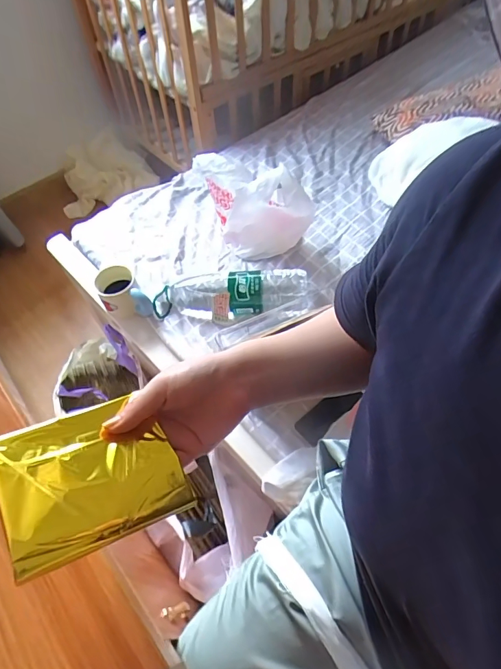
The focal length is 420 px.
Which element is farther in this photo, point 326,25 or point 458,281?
point 326,25

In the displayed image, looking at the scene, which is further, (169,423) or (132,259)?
(132,259)

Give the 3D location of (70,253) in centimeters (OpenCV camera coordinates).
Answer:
(-42.3, -19.0, 99.1)

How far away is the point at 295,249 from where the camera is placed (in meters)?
0.97

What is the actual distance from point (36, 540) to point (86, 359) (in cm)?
92.1

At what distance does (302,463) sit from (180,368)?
1.213 feet

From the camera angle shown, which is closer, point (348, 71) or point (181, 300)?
point (181, 300)

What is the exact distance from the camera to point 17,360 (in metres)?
1.41

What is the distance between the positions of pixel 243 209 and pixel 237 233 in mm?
73

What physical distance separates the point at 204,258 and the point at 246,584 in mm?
680

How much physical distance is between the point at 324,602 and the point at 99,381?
2.894 feet

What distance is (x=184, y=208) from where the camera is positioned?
108.7cm

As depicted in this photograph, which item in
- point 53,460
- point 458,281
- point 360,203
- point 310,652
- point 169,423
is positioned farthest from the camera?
point 360,203

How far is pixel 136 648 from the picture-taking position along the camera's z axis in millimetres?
313

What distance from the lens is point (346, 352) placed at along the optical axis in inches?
17.27

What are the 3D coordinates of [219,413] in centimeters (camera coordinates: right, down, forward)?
(-2.7, 6.9, 36.8)

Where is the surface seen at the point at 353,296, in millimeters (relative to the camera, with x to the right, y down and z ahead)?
(94, -35, 384)

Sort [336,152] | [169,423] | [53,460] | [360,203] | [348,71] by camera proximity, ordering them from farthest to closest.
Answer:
[348,71]
[336,152]
[360,203]
[169,423]
[53,460]

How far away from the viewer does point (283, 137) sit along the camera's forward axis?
48.57 inches

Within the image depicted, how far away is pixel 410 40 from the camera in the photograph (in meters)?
1.48

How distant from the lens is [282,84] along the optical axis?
124.1 cm

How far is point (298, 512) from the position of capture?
58.1 centimetres

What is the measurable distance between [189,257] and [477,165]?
0.81m
